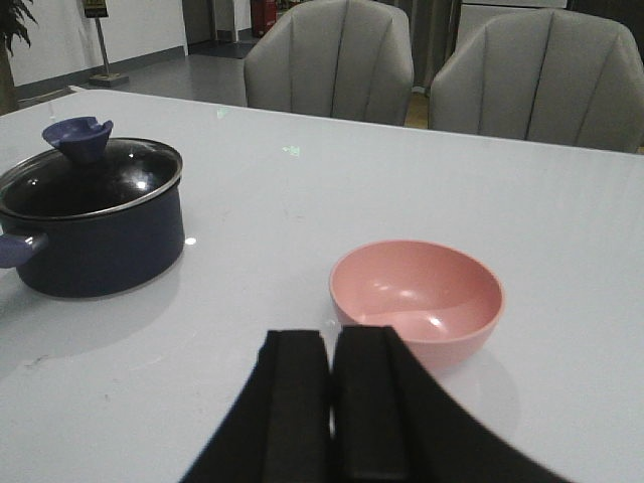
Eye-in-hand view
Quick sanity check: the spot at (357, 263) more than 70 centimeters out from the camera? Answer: no
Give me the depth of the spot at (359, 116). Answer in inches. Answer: 55.2 inches
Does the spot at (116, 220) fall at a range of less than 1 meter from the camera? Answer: yes
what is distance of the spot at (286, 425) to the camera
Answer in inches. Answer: 3.4 inches
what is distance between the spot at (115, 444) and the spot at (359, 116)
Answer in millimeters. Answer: 1196 millimeters
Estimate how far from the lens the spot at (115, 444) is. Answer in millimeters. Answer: 329 millimeters
